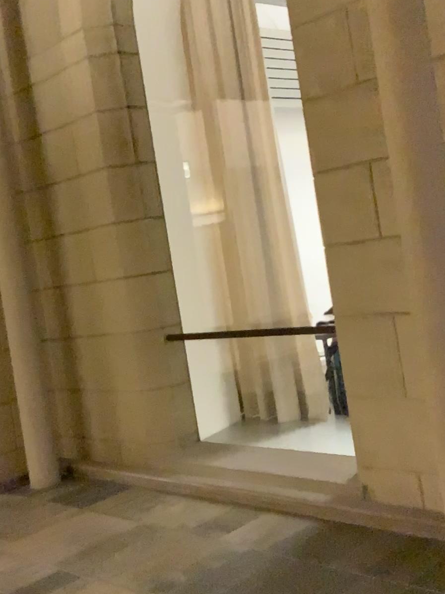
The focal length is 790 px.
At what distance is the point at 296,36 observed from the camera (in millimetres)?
4134

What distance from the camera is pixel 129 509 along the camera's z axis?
469 centimetres

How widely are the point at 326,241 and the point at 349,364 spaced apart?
2.18 ft

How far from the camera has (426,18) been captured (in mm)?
3193

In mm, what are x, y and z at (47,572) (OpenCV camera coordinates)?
(-847, 1335, 3893)

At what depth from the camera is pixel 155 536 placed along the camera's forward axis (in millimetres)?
4203

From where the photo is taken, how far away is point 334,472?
4544 millimetres

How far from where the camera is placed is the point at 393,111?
10.3ft

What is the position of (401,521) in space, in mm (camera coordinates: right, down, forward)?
(844, 1055, 3788)

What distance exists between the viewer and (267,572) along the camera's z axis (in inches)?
139

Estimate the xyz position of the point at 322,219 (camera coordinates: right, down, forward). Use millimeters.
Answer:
(536, -415, 4219)

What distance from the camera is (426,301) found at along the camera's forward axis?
3.05m

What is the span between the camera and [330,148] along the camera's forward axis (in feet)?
13.5
